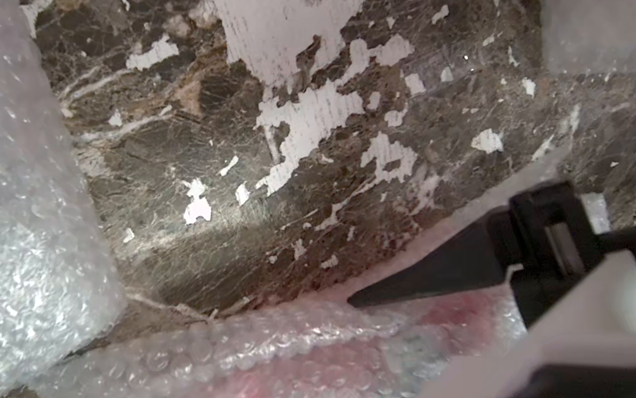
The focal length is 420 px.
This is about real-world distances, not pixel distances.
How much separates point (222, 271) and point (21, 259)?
10.8 cm

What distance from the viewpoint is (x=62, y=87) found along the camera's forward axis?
0.160m

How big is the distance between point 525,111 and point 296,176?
156 mm

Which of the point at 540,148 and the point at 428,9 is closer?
the point at 428,9

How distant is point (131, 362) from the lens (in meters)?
0.177

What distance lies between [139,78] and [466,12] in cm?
17.8

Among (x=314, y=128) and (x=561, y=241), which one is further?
(x=314, y=128)

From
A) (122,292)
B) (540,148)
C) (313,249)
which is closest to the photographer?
(122,292)

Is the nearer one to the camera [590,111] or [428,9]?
[428,9]

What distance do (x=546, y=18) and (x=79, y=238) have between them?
0.860 ft

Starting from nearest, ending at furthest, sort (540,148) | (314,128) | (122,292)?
(122,292) → (314,128) → (540,148)

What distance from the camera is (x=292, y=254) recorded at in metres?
0.239

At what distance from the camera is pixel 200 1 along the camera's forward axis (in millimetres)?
179

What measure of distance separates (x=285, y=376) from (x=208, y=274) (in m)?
0.062

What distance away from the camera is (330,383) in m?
0.197

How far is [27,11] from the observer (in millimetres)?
147

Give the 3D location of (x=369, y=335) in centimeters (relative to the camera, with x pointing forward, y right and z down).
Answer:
(20.6, 2.1, 5.9)

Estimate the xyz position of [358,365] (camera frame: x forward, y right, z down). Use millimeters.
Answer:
(200, 16, 71)

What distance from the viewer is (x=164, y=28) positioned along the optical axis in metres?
0.174

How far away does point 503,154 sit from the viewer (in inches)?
11.71

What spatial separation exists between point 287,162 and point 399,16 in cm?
9.0

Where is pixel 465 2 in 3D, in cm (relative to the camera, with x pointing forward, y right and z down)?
(25.0, 7.4, -9.8)

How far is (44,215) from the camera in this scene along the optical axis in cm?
13.1
